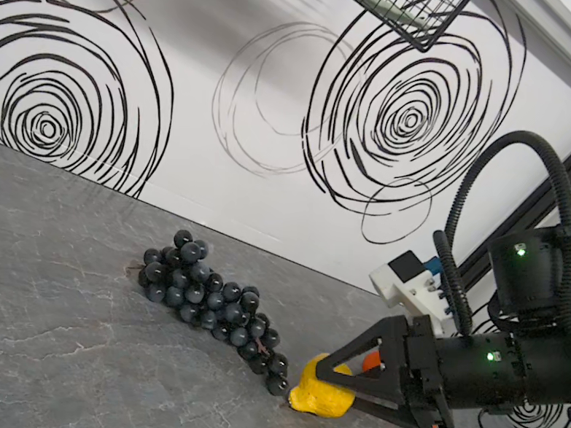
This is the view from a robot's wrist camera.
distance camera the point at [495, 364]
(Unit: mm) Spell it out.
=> Four hundred twenty-eight millimetres.
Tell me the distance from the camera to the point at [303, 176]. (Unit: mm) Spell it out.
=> Seven hundred fifty-seven millimetres.
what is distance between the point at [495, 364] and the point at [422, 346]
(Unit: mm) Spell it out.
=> Fifty-two millimetres.
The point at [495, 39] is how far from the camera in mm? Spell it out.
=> Seven hundred sixty-seven millimetres.
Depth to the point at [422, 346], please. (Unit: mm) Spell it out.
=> Four hundred thirty-two millimetres.
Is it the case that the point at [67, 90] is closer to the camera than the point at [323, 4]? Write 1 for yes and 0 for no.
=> 1
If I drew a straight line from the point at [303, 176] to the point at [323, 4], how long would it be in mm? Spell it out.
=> Two hundred fifteen millimetres.
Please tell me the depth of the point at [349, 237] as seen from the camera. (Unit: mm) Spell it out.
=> Eight hundred fifty millimetres.
